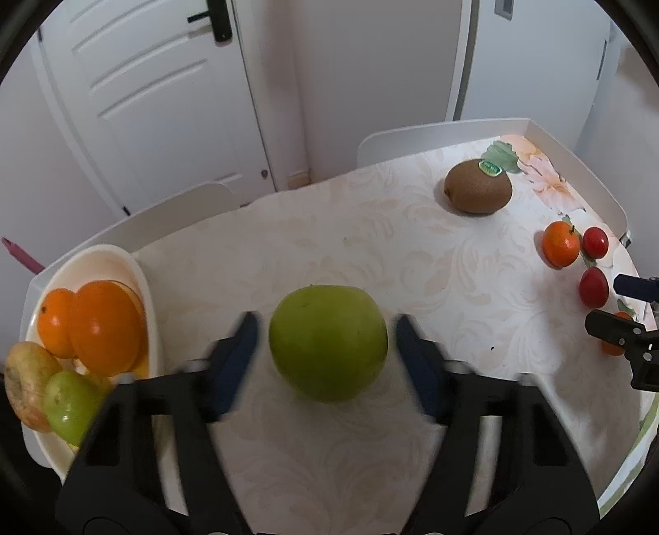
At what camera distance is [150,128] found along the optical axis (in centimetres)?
72.8

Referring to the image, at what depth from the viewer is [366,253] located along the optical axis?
0.166m

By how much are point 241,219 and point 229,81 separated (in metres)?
0.882

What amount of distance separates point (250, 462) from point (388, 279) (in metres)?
0.137

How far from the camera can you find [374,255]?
0.165 metres

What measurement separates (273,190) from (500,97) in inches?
44.64

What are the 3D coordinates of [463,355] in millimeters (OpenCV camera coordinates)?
(78, 60, 122)

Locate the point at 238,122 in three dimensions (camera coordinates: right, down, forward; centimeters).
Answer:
(-36.6, -53.2, 89.5)

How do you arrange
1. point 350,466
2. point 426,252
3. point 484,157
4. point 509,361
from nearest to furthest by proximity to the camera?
point 350,466
point 509,361
point 426,252
point 484,157

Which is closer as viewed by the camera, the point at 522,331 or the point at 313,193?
the point at 522,331

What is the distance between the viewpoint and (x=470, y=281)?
0.487 ft

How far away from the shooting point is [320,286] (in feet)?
0.346

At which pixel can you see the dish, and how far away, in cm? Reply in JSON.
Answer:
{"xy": [139, 271], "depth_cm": 13.0}

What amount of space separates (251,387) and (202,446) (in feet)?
0.272

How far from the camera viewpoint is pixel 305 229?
17.9 cm

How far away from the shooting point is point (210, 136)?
889 millimetres

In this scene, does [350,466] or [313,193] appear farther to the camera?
[313,193]

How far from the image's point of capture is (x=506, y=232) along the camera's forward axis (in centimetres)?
17.0

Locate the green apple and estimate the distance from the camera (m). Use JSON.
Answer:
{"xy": [328, 342], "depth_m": 0.088}

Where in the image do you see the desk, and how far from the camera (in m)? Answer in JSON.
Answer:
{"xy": [329, 246], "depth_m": 0.170}
